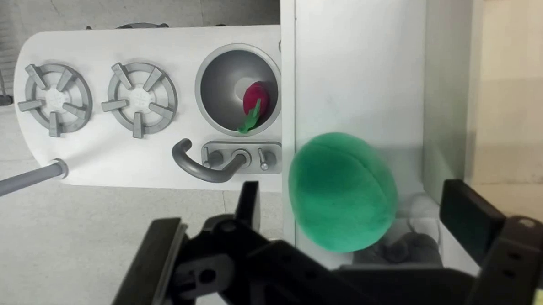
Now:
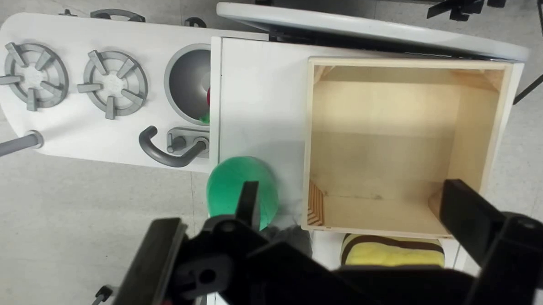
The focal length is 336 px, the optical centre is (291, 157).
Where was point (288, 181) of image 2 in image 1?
[400, 168]
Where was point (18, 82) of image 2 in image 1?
[39, 107]
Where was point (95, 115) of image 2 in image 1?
[122, 135]
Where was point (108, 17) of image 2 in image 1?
[130, 27]
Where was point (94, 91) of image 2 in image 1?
[120, 108]
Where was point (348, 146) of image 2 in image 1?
[494, 104]
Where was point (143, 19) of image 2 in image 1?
[167, 26]
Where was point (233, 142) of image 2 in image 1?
[317, 115]
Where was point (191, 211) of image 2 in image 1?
hidden
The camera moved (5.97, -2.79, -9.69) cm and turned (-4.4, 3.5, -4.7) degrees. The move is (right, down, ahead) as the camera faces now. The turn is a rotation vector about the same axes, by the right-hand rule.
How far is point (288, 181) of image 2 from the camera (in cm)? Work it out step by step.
In image 1: (400, 168)
Lens distortion: small
Corrected for the turn = (400, 168) rotated by (4.4, -3.5, 4.7) degrees = (378, 150)
Disparity in x = 378 - 288 = 90 px
Pixels from centre = 378 - 291 = 87 px
Depth = (focal length × move right - pixels from centre × move ahead) / disparity = (336 × 5.97 - 87 × (-9.69)) / 90 = (2005.92 - (-843.03)) / 90 = 2848.95 / 90 = 31.7 cm
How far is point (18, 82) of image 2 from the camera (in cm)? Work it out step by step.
In image 1: (39, 107)
Lens distortion: small
Corrected for the turn = (39, 107) rotated by (4.4, -3.5, 4.7) degrees = (7, 54)
Disparity in y = 54 - 82 = -28 px
Pixels from centre = 54 - 157 = -103 px
Depth = (focal length × move down - pixels from centre × move ahead) / disparity = (336 × (-2.79) - (-103) × (-9.69)) / (-28) = (-937.44 - 998.07) / (-28) = -1935.51 / (-28) = 69.1 cm
